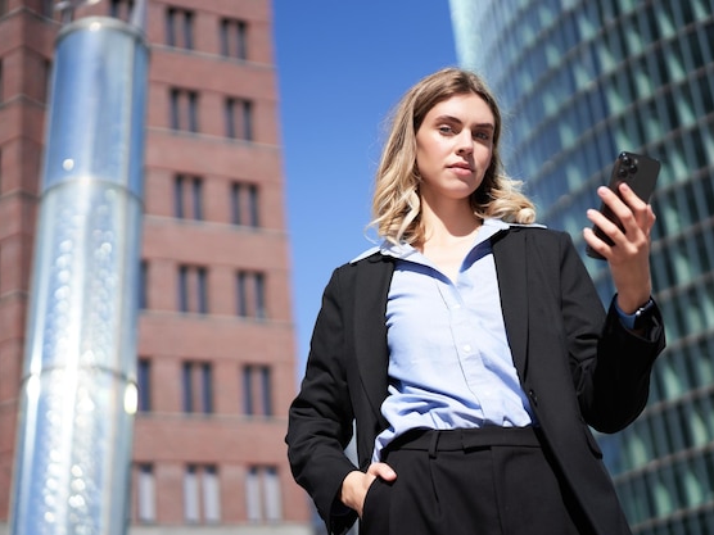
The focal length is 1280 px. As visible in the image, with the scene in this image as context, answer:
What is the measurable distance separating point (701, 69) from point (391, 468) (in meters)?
73.1

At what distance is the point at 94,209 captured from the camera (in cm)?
1148

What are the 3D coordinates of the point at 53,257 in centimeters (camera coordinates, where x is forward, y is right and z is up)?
(1107, -262, 9)

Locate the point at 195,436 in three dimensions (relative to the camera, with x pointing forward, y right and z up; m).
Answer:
(47.84, -6.02, -6.33)

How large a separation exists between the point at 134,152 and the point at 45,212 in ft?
3.32

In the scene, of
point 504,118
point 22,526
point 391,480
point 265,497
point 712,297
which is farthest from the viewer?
point 712,297

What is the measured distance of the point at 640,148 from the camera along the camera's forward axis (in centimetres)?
7596

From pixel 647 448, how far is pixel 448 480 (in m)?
69.2

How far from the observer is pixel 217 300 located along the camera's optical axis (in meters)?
50.4

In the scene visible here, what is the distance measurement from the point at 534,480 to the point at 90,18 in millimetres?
10363

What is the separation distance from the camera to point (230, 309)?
50.5 metres

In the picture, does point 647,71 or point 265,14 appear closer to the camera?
point 265,14

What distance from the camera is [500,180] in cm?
386

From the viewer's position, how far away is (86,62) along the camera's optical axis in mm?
12222

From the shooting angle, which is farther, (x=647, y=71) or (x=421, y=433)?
(x=647, y=71)

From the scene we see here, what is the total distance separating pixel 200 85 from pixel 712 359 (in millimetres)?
31602

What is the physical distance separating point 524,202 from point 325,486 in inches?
42.0

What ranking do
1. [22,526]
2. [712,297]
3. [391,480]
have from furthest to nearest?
[712,297] > [22,526] > [391,480]

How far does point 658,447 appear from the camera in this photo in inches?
2727

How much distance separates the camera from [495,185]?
3.86 meters

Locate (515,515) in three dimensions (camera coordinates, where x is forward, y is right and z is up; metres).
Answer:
(2.97, 0.37, -0.58)

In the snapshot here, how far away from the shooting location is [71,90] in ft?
39.6
